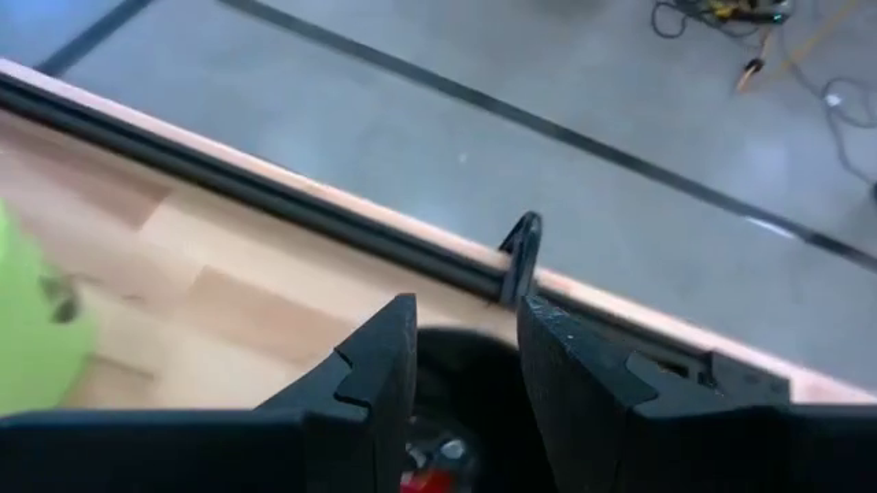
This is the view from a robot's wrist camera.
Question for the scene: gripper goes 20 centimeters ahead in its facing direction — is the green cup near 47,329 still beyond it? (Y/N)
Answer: N.
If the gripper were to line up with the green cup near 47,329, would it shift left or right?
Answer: Left.
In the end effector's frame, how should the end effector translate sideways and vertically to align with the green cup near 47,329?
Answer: 20.0 centimeters to the left, 5.9 centimeters down.
